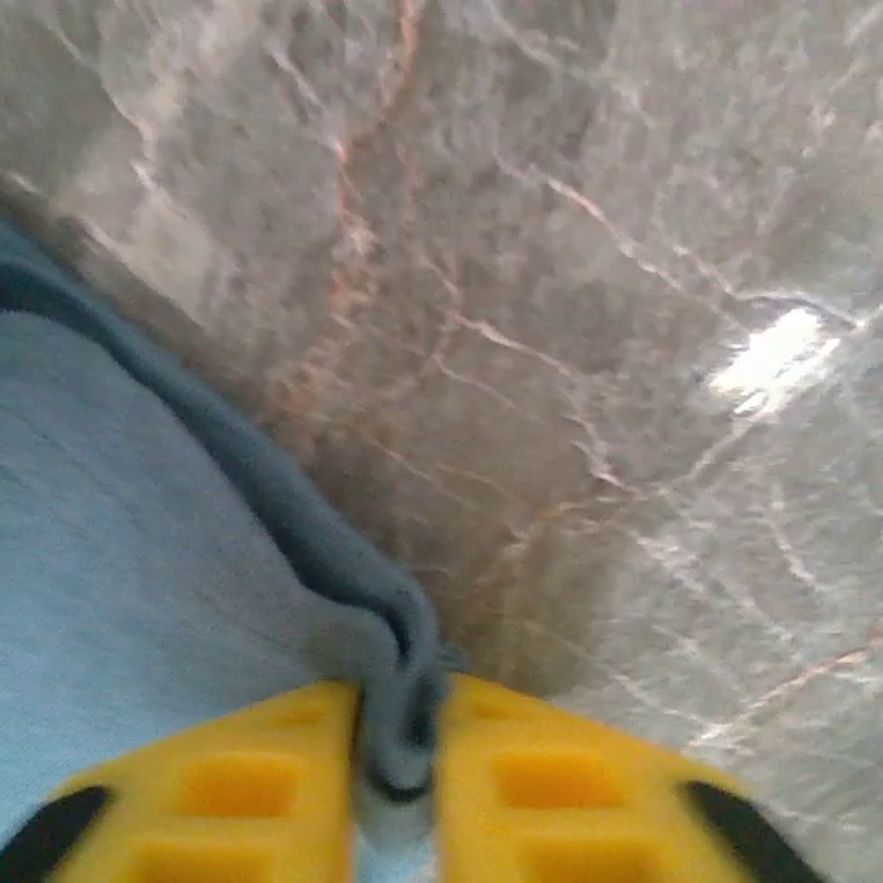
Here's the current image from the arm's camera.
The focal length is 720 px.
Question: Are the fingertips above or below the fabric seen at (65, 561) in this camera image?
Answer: below

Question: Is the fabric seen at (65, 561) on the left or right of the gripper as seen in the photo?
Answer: left

